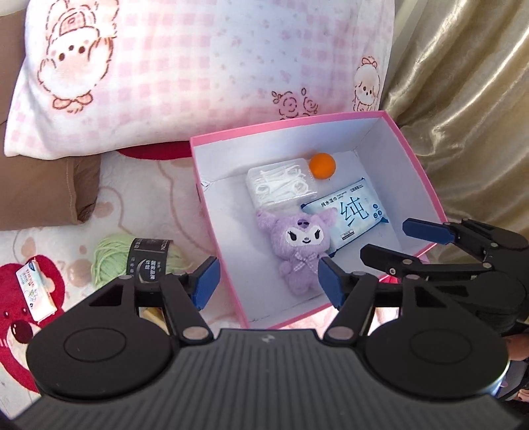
- Jaw opening for the orange sponge?
1: 11.3 cm
2: 18.7 cm
3: 6.8 cm
4: 4.1 cm
- 4
- Is the green yarn skein or the pink checked pillow the nearer one?
1: the pink checked pillow
2: the green yarn skein
- 2
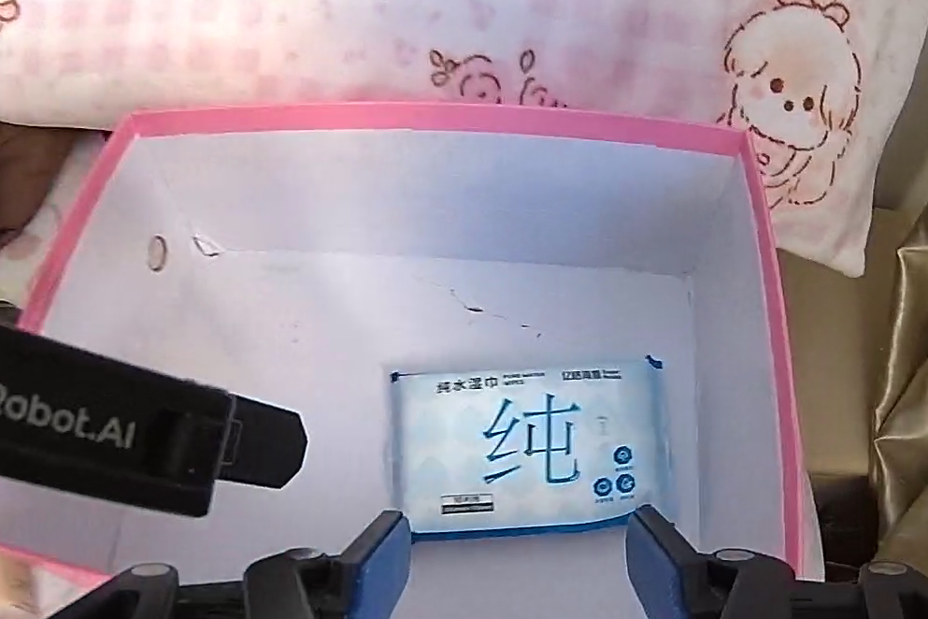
- Jaw opening for the wipes pack?
1: 7.1 cm
2: 4.7 cm
3: 3.1 cm
- 1
